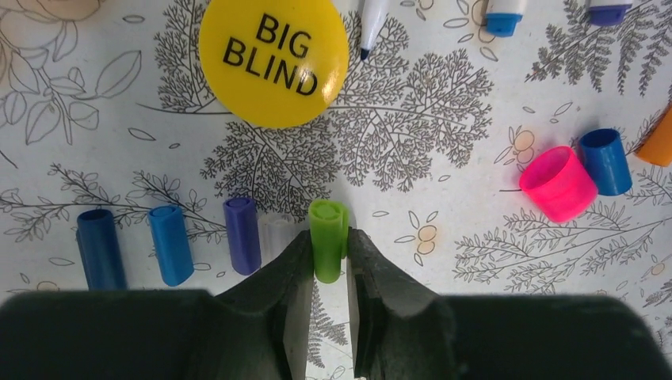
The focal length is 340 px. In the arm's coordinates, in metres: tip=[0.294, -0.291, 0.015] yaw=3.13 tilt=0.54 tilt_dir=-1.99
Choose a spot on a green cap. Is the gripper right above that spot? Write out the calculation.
Green cap: pixel (327, 213)
Going straight down, the gripper lands at: (332, 236)
Gap right in the picture ≈ -0.006 m
Gap up in the picture ≈ 0.021 m
Picture right, in the arm's axes = (cos(yaw), sin(yaw)) = (cos(3.13), sin(3.13)) = (-1.000, 0.012)
Picture up, in the arm's axes = (-sin(yaw), cos(yaw)) = (-0.012, -1.000)
Move = gap right * picture right + gap up * picture up = -0.006 * (-1.000, 0.012) + 0.021 * (-0.012, -1.000) = (0.006, -0.021) m
Goal = tip + move = (0.294, -0.291) + (0.006, -0.021) = (0.300, -0.312) m
Distance to move = sqrt(0.006^2 + (-0.021)^2) = 0.022 m
Lined up (within 0.02 m)? 0.022 >= 0.02, so no
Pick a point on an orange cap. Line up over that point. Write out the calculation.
Orange cap: pixel (654, 152)
Going straight down, the gripper lands at: (332, 236)
Gap right in the picture ≈ 0.161 m
Gap up in the picture ≈ 0.031 m
Picture right, in the arm's axes = (cos(yaw), sin(yaw)) = (cos(3.13), sin(3.13)) = (-1.000, 0.012)
Picture up, in the arm's axes = (-sin(yaw), cos(yaw)) = (-0.012, -1.000)
Move = gap right * picture right + gap up * picture up = 0.161 * (-1.000, 0.012) + 0.031 * (-0.012, -1.000) = (-0.161, -0.029) m
Goal = tip + move = (0.294, -0.291) + (-0.161, -0.029) = (0.133, -0.320) m
Distance to move = sqrt((-0.161)^2 + (-0.029)^2) = 0.164 m
Lined up before the move (within 0.02 m)? 0.164 >= 0.02, so no
